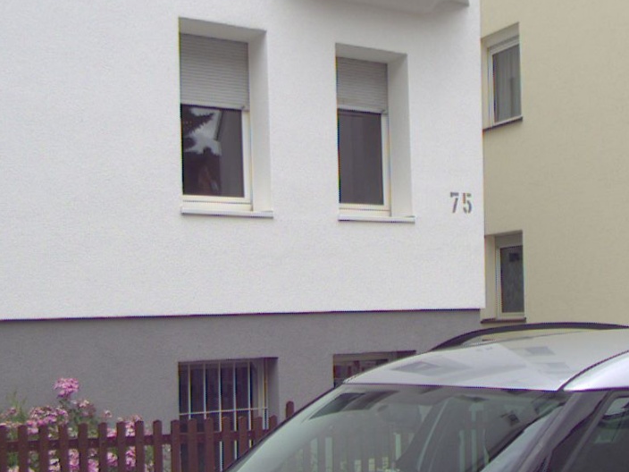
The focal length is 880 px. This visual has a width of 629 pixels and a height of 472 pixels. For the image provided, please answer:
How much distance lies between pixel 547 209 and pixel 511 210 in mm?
759

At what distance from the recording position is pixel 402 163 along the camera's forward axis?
892 centimetres

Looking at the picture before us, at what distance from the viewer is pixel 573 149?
1424 centimetres

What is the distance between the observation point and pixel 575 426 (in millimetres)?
2266

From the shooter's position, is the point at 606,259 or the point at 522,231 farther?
the point at 522,231

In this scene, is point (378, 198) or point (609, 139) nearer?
point (378, 198)

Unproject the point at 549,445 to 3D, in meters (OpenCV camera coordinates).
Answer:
(0.57, 0.50, 2.15)

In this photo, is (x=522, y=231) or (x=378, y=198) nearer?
(x=378, y=198)

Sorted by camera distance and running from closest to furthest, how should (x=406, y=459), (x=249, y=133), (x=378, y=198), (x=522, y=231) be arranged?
(x=406, y=459), (x=249, y=133), (x=378, y=198), (x=522, y=231)

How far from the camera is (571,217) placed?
1418 cm

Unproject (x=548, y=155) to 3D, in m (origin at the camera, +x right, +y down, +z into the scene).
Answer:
(3.76, -1.20, 14.63)

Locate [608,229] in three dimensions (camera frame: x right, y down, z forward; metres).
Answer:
(4.40, -0.07, 13.56)

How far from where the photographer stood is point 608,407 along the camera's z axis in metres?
2.56

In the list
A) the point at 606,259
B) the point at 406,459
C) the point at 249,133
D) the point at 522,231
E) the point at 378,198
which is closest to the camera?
the point at 406,459

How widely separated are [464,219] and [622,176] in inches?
203

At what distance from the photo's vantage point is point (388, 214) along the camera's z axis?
342 inches

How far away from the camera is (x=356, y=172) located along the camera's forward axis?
34.8ft

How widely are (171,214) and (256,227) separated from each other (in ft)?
2.69

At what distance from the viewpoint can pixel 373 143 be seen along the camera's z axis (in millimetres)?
9402

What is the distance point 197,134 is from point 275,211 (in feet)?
17.8

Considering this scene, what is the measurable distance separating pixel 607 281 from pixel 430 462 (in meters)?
10.7

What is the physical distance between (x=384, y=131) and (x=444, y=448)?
5906 mm

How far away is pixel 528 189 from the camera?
586 inches
